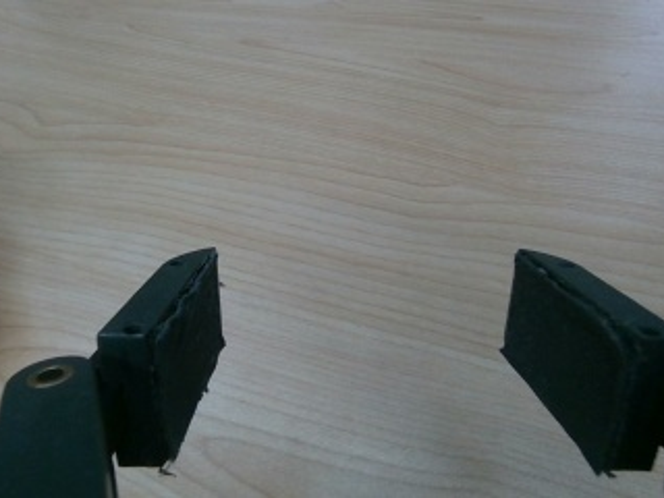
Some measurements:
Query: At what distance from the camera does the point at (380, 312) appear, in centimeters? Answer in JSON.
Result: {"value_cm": 16.0}
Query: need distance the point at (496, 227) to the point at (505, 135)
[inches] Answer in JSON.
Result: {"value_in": 2.3}
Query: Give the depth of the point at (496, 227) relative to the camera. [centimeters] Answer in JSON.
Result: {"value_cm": 17.9}
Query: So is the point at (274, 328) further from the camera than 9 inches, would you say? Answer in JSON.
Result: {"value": false}
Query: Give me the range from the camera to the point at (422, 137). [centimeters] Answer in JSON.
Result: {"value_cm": 21.5}
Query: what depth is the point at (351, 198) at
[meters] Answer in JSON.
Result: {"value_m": 0.194}
